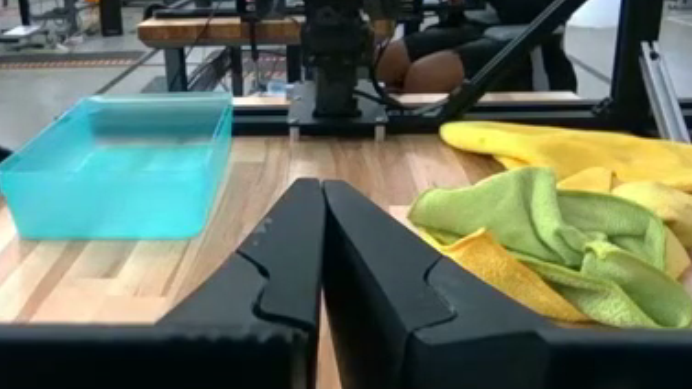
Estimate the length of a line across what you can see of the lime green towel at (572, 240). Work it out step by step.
Actual size ≈ 16.3 cm
Edges: (462, 187), (689, 297)
Apparent size = √((689 - 462)² + (297 - 187)²) = 252 px
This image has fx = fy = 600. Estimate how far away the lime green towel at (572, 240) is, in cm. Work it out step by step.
Depth = focal length · actual size / apparent size = 600 · 16.3 / 252 = 38.8 cm
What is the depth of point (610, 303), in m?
0.370
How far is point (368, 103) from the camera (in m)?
0.792
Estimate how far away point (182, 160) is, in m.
0.705
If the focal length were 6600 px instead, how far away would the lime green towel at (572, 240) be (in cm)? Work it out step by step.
Depth = focal length · actual size / apparent size = 6600 · 16.3 / 252 = 426.9 cm
